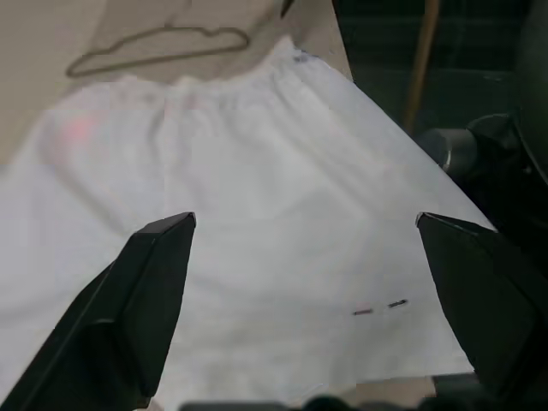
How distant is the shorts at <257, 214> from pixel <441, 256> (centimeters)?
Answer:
Approx. 20.4 cm
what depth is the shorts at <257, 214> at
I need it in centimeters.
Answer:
Approx. 28.8 cm
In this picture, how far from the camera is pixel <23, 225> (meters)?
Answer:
Approx. 0.320 m
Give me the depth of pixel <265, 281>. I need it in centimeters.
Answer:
Approx. 25.3 cm
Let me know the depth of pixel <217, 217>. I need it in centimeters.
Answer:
Approx. 29.2 cm
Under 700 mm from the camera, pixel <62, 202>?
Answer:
Yes
